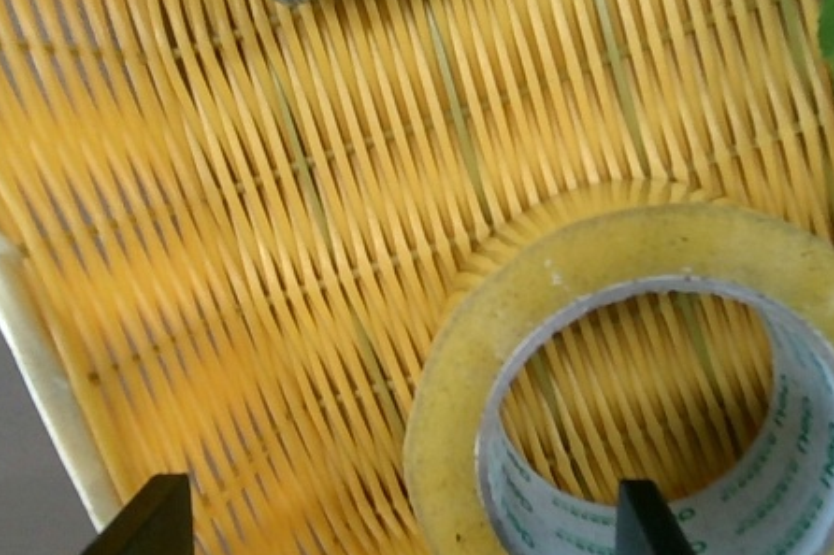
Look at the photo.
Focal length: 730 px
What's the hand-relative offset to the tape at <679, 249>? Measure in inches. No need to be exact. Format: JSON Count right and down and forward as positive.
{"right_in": 2, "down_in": -2, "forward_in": -1}
